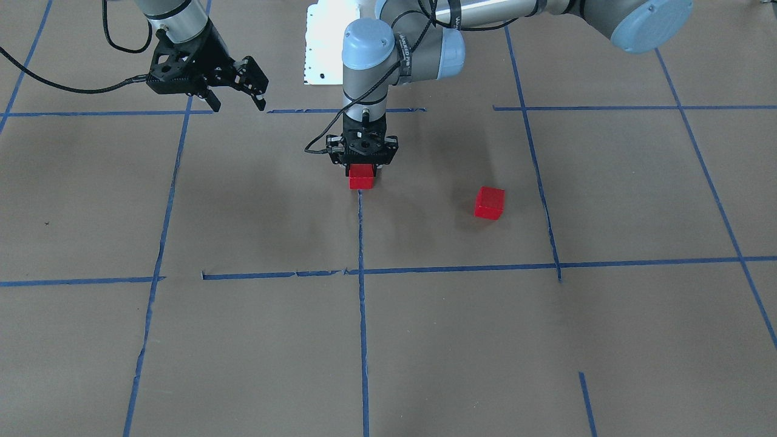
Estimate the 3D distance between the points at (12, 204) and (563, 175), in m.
1.173
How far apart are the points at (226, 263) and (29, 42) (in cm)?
78.9
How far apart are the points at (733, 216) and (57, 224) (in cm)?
143.2
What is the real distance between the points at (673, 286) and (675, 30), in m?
0.485
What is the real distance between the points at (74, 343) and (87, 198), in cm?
30.1
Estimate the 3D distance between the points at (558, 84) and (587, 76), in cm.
8.0
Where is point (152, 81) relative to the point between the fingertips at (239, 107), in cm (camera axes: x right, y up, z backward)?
-6.4, -0.8, 16.7
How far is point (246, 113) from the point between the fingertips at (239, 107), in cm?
22.8
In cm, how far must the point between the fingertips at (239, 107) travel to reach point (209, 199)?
22.9
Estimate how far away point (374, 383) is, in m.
0.751
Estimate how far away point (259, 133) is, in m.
0.963
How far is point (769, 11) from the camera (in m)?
1.187
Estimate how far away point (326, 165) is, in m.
0.932
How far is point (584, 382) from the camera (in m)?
0.765
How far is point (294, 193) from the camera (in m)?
0.899
